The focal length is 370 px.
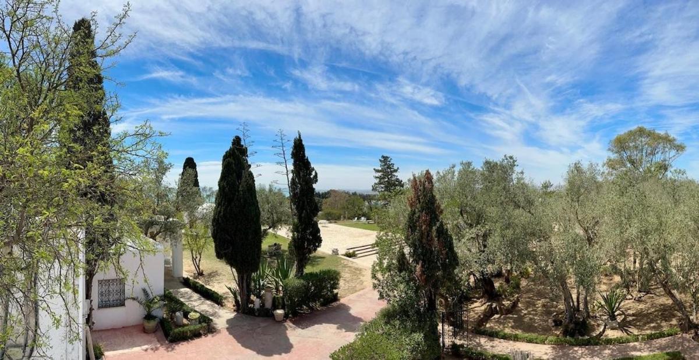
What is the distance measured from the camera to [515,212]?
41.3 feet

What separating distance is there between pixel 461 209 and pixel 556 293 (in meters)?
4.87

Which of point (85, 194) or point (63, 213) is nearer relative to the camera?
point (63, 213)

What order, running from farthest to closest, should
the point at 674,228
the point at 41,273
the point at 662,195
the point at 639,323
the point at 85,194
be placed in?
the point at 662,195, the point at 639,323, the point at 674,228, the point at 85,194, the point at 41,273

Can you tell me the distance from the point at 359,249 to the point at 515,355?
18818 mm

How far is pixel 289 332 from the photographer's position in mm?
12883

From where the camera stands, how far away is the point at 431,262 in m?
10.6

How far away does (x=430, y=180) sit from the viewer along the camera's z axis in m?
10.9

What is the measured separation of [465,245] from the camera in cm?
1272

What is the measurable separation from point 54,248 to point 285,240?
29.6 m

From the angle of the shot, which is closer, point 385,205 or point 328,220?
point 385,205

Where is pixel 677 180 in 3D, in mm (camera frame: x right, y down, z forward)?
(17407, 31, 19672)

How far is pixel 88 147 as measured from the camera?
228 inches

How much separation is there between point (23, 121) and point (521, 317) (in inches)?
596

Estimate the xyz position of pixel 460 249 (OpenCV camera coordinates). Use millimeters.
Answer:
(3655, 2283, 12195)

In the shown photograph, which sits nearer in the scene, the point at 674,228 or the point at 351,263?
the point at 674,228

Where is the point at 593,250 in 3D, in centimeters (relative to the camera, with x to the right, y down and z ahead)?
(713, 206, 1080)

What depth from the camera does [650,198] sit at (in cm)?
1202

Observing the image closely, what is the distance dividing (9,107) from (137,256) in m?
10.1

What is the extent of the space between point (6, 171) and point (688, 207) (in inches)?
546

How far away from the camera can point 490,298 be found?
604 inches

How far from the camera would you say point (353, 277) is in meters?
20.4

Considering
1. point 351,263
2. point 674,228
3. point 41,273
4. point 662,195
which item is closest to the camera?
point 41,273
